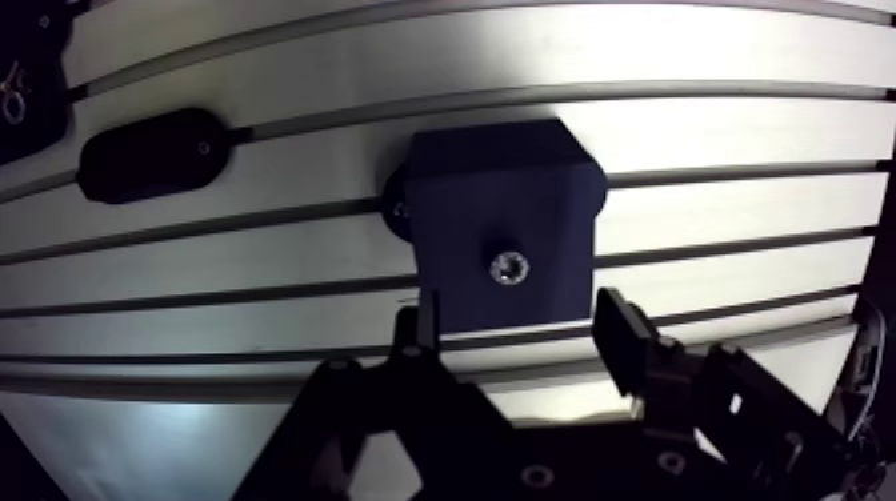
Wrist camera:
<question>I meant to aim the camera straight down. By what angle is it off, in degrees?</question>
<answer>28</answer>
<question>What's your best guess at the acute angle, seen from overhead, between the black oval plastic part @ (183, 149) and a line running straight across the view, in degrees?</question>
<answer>6</answer>
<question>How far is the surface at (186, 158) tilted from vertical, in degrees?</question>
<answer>80</answer>
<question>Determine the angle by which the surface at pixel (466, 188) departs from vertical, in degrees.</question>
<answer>87</answer>
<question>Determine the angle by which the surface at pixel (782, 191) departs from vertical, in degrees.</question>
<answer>90</answer>
